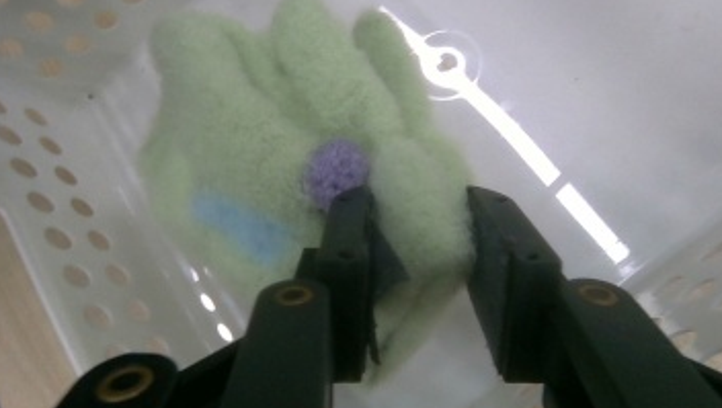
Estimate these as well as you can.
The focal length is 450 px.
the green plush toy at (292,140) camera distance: 0.092 meters
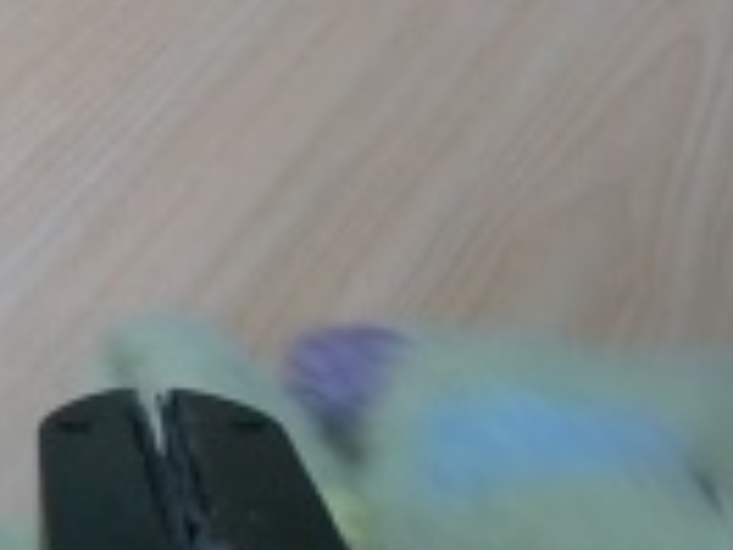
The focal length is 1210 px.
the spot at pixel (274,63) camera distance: 0.243 meters
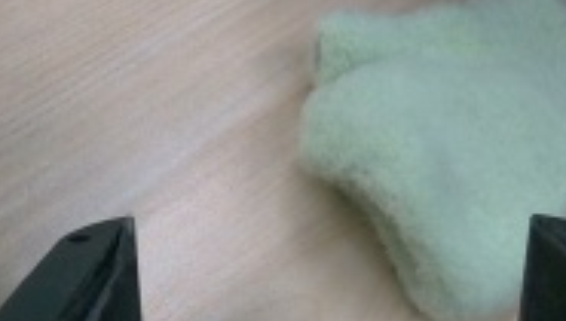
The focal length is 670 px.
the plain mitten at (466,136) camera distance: 0.171 meters
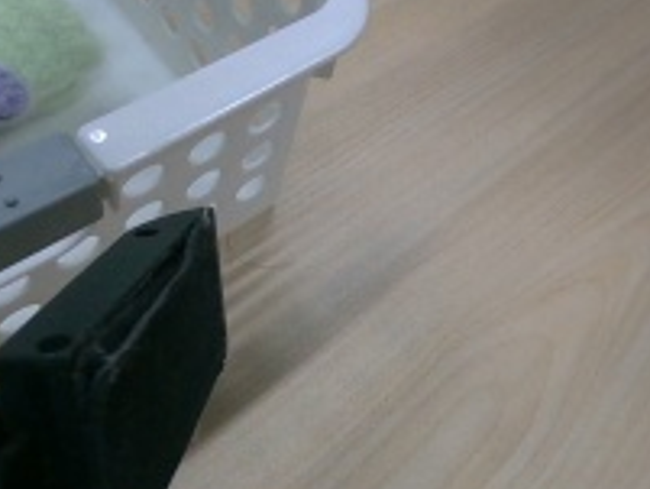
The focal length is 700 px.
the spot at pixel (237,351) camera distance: 0.187 meters
